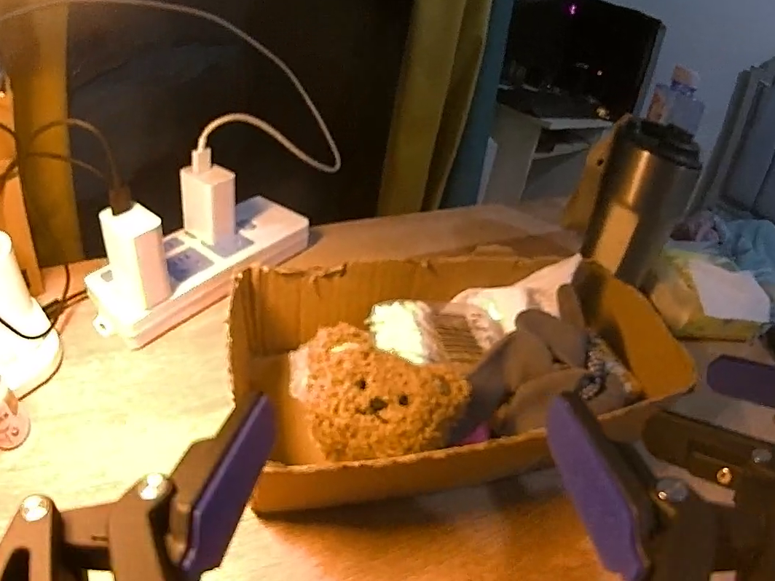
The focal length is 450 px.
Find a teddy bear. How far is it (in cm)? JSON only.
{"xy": [372, 403], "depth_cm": 17.8}
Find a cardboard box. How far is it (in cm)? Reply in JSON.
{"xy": [279, 308], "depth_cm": 26.7}
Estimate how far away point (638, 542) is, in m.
0.06
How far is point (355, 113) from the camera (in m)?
0.92
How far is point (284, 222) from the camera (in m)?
0.37
